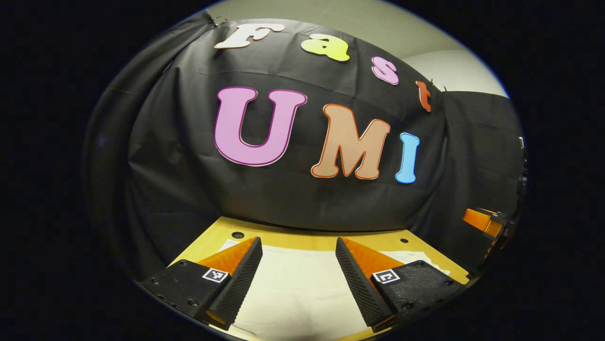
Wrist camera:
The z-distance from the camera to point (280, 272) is 313 millimeters.
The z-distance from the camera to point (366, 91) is 490 millimeters.
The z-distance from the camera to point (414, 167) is 588 millimeters.
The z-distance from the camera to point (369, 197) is 554 millimeters.
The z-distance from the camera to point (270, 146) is 464 millimeters.
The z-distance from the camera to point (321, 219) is 545 millimeters.
